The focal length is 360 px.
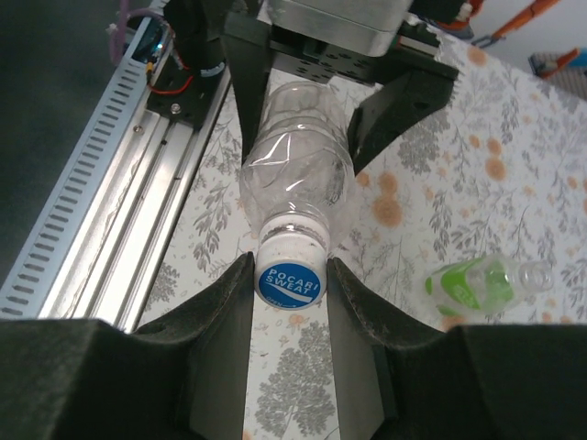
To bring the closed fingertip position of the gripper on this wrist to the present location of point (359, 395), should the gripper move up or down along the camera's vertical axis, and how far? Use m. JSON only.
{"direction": "down", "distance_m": 0.019}

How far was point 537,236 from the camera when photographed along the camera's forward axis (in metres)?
0.563

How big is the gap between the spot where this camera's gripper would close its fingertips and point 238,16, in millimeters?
109

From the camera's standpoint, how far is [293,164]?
17.5 cm

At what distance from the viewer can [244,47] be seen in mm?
162

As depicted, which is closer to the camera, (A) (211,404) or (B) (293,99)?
(A) (211,404)

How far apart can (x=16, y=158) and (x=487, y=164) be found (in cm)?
63.6

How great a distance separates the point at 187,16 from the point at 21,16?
0.220 meters

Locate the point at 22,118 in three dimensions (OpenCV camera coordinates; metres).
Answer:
(-0.303, -0.111, 0.396)

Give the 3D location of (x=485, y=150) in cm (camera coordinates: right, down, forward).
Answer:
(30.9, -11.0, 58.1)

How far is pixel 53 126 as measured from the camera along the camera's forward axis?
1.323ft

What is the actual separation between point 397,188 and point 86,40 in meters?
0.446

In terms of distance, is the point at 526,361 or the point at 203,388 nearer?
the point at 526,361

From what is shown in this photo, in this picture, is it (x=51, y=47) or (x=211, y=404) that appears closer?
(x=211, y=404)

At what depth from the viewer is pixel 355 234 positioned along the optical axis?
18.68 inches

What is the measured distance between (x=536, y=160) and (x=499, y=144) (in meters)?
0.077

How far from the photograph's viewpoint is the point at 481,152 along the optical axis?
577mm

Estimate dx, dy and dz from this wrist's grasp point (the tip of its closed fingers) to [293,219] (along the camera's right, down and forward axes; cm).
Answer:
(0.1, -1.9, 0.2)

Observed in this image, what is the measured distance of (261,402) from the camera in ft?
1.272

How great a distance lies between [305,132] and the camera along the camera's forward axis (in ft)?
0.605

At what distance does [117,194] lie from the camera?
1.326 ft

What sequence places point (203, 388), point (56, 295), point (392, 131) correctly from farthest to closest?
point (56, 295)
point (392, 131)
point (203, 388)

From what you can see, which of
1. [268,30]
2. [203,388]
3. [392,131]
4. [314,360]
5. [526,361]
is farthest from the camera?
[314,360]

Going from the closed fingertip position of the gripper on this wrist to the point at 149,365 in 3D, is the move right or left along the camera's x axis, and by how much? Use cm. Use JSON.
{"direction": "left", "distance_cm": 1.7}

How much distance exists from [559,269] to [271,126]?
1.880 ft

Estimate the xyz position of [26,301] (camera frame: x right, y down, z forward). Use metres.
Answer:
(-0.266, 0.082, 0.353)

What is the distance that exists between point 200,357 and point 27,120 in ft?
1.500
